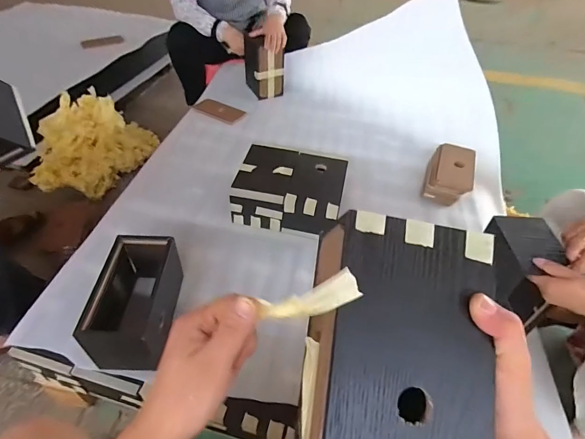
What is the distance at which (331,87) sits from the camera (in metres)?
1.400

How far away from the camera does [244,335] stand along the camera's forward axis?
28.4cm

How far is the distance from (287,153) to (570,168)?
1.495 metres

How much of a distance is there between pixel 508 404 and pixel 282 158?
2.574 feet

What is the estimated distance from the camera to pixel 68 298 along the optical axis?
77.1cm

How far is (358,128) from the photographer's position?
4.421 feet

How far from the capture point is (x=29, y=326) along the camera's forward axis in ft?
2.328

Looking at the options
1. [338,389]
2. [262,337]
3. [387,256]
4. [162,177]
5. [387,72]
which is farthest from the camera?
[387,72]

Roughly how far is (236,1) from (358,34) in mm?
728

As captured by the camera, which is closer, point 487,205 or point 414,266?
point 414,266

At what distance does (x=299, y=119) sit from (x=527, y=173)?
1.264 metres

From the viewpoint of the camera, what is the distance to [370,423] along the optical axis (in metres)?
0.266

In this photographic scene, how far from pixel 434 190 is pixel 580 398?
548 millimetres

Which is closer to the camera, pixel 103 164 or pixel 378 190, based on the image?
pixel 378 190

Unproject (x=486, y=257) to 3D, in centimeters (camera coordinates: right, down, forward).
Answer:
(16.5, 3.2, 30.9)

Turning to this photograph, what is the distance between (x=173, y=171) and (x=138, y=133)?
0.519 m

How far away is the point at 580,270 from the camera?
60.1cm

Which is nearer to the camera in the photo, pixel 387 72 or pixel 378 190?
pixel 378 190

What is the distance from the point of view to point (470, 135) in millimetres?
1129

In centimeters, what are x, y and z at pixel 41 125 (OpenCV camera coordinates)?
(-85.3, -31.9, 119.8)

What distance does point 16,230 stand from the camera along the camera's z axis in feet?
3.941

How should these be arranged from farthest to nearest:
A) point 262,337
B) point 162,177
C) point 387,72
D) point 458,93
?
point 387,72, point 458,93, point 162,177, point 262,337

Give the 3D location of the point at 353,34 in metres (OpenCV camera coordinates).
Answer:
(0.213, -0.650, 1.259)
